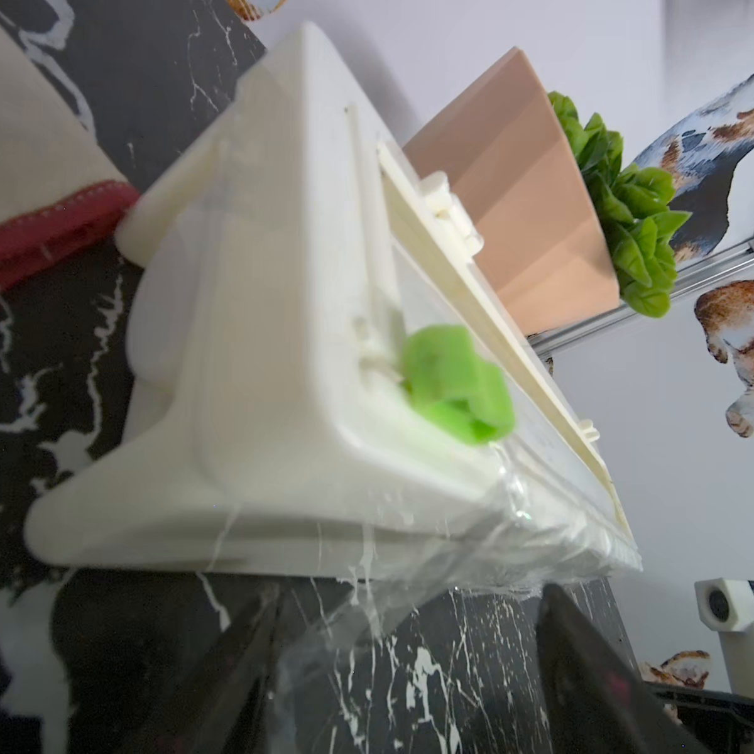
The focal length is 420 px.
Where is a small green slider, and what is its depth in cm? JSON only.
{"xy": [457, 385], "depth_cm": 5.9}
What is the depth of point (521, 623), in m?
0.09
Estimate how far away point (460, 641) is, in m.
0.19
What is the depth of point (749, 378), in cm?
63.3
